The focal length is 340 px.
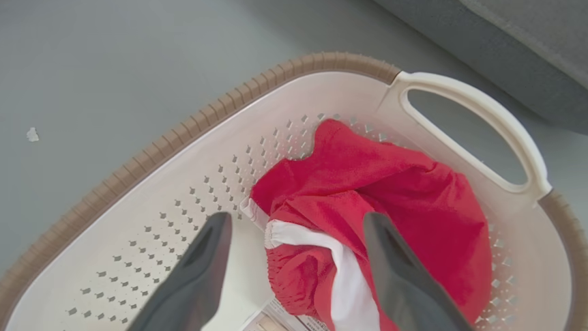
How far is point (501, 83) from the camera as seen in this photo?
309mm

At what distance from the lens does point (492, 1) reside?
0.893 feet

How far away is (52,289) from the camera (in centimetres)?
17.7

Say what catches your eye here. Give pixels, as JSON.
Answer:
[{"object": "cream basket", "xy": [93, 279]}]

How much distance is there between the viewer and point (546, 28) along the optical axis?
257 mm

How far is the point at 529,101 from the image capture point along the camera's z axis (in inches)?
11.81

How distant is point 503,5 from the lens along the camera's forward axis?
268mm

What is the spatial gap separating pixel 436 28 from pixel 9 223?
433 mm

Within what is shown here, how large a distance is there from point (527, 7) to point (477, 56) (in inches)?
2.31

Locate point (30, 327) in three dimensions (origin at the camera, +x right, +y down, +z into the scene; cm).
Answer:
(-14.2, 8.8, 17.6)

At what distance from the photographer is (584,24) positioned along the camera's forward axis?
23.8 centimetres

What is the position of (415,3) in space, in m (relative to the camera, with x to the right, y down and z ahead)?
(0.117, -0.156, 0.321)

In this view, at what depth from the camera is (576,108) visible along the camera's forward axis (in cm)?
27.4
